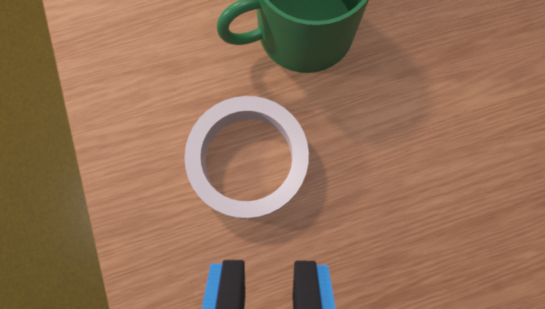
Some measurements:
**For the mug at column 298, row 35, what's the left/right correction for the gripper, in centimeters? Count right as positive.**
+2.1

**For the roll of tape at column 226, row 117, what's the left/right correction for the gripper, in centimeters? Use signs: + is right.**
-3.8

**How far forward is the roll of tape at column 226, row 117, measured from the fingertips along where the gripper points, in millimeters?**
185

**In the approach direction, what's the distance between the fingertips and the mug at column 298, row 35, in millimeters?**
180

